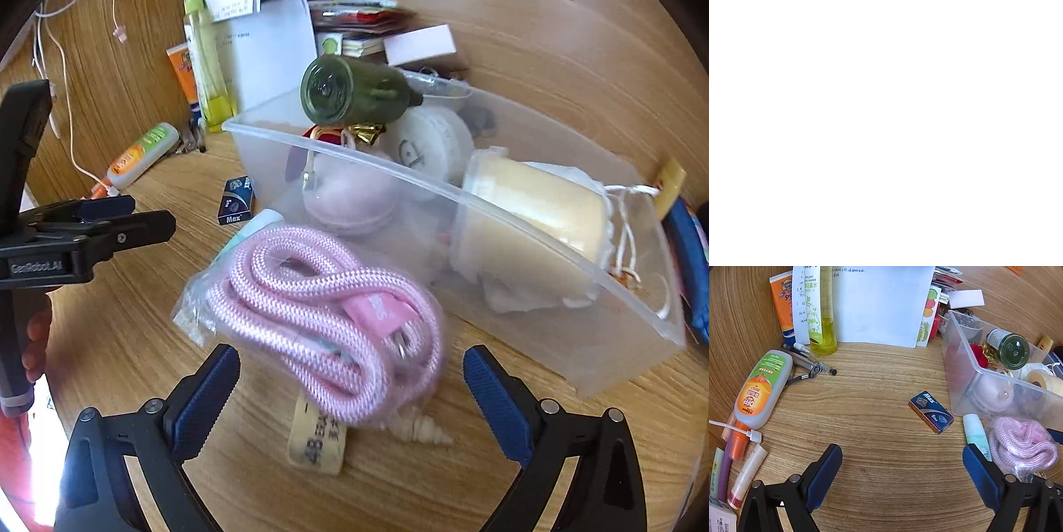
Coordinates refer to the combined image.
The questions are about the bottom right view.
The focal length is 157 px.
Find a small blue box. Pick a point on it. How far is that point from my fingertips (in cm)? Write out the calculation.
Where the fingertips would meet: at (902, 443), depth ≈ 13.1 cm
Small blue box: at (931, 411), depth ≈ 16.8 cm
Forward = object depth − fingertip depth = 16.8 − 13.1 = 3.7 cm
Right of the fingertips ≈ 3.2 cm
Down from the fingertips ≈ -2.4 cm
Straight-line distance = √(forward² + right² + down²) = √(3.7² + 3.2² + (-2.4)²) = 5.4 cm
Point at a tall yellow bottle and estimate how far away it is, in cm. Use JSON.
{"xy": [820, 300], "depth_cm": 14.8}
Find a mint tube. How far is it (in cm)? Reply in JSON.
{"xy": [975, 431], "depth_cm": 15.3}
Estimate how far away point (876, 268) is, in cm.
15.2
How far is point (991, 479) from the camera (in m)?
0.066
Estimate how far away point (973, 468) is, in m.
0.090
